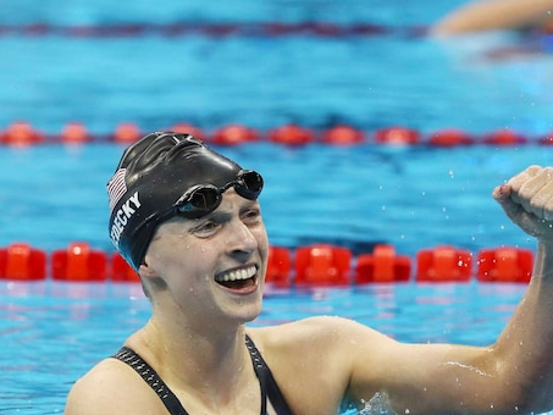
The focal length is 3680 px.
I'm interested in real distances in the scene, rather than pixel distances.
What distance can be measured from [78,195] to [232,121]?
1.93 meters

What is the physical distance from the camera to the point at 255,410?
6.90m

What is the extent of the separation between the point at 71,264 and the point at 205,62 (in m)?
5.58

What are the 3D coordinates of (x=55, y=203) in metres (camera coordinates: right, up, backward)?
(-0.73, 0.01, -12.13)

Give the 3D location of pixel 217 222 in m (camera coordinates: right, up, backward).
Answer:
(-0.10, -0.03, -6.54)

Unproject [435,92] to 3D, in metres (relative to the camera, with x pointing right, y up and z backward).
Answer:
(0.65, 0.48, -15.14)

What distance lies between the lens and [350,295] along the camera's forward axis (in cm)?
1031

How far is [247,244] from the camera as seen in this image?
6.47 metres

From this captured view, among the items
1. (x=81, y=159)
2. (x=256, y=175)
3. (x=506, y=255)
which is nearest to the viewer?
(x=256, y=175)

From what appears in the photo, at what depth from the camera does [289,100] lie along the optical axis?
49.0 feet

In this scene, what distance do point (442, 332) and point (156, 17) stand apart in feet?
27.6

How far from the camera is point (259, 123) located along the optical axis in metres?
14.1

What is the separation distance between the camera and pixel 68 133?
543 inches

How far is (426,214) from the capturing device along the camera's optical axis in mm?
11852

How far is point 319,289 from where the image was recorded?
10.4 m

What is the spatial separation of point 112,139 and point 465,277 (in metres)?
3.30

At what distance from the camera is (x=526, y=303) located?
6661 millimetres

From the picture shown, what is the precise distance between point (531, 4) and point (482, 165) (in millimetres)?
3474

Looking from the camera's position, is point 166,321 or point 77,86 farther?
point 77,86

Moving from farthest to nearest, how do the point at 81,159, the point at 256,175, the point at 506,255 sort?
the point at 81,159
the point at 506,255
the point at 256,175

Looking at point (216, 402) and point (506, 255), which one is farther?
point (506, 255)

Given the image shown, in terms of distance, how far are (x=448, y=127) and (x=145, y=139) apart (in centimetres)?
725

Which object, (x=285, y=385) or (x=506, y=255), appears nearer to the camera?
(x=285, y=385)
